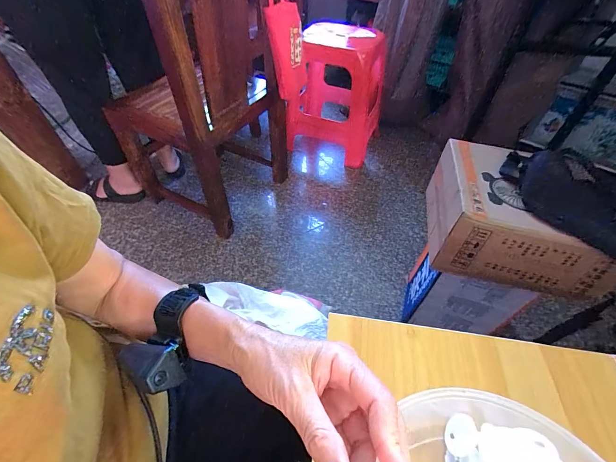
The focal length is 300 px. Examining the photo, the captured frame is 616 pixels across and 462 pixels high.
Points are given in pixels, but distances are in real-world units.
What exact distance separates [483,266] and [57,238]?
2.086 feet

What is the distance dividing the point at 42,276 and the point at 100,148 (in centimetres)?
106.0

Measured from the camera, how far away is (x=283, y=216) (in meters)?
1.167

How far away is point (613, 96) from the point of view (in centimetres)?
106.6

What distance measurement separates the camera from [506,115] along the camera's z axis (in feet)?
4.268

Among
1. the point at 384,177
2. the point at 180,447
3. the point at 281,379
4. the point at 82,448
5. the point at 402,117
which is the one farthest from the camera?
the point at 402,117

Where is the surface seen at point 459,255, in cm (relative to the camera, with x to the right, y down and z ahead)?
(28.8, 4.9, 57.9)

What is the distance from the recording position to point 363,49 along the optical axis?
112.2cm

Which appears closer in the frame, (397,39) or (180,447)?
(180,447)

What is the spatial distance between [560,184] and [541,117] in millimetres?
886

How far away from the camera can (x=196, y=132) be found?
808mm

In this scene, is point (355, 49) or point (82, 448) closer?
point (82, 448)

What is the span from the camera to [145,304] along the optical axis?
29.0 centimetres

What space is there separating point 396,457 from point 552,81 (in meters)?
1.447

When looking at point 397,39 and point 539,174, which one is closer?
point 539,174

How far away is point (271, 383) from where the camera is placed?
19.9cm

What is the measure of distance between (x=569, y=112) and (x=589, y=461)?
54.12 inches

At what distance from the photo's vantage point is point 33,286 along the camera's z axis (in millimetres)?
185

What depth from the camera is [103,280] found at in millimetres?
281

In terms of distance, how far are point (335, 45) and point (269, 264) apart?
0.829 m

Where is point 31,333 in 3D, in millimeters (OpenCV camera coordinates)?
(-164, 61, 173)

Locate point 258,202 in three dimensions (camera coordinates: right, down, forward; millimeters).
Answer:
(-200, -114, 1215)

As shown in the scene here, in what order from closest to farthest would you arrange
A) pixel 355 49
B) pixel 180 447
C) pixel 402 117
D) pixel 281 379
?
1. pixel 281 379
2. pixel 180 447
3. pixel 355 49
4. pixel 402 117
